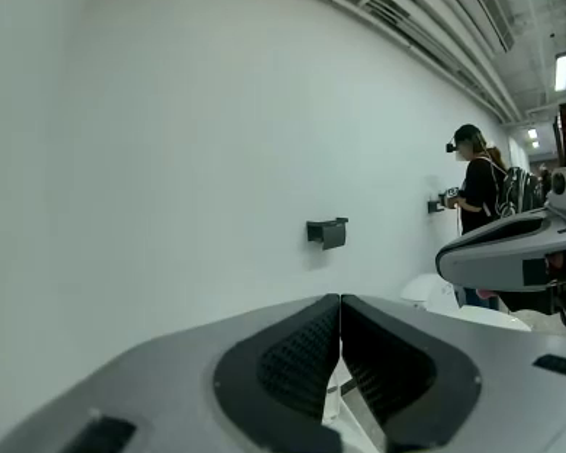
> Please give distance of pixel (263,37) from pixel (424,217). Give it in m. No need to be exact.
1.64 m
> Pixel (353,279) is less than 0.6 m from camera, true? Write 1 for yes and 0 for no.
0
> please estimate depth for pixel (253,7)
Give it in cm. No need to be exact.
83 cm, roughly.
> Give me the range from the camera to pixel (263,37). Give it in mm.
It's 872 mm away.
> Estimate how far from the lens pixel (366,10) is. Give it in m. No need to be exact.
Its depth is about 1.05 m.
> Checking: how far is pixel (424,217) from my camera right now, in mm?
1483 mm, roughly.
